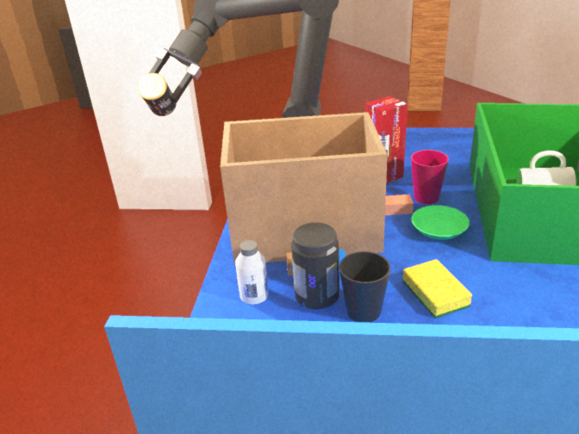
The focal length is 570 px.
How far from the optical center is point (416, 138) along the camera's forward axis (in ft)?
5.183

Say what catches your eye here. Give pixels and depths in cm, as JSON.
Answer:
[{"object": "bowl", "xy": [439, 221], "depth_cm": 121.4}, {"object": "cup", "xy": [428, 176], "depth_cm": 123.5}, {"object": "jar", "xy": [315, 265], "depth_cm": 95.1}, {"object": "bottle", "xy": [252, 274], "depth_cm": 99.7}]

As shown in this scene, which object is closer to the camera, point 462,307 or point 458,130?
point 462,307

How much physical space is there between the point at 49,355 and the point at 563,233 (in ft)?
5.622

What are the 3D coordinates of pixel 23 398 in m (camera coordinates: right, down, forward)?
(-0.842, 0.575, 1.858)

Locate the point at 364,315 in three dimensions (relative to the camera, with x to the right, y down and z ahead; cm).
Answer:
(12.8, 16.8, 96.1)

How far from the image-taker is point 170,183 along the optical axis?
269.8 centimetres

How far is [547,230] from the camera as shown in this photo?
1037mm

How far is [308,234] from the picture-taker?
37.98 inches

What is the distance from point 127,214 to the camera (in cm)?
276.6

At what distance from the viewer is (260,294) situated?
3.371 ft

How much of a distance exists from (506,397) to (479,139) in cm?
72.3

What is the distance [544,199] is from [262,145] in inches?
22.38

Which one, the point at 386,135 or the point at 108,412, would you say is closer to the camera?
the point at 386,135

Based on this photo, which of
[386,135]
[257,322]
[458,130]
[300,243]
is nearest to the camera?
[257,322]

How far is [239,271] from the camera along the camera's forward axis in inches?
39.56

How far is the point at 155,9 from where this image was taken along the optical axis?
7.437 feet

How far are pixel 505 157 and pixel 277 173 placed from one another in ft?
2.183
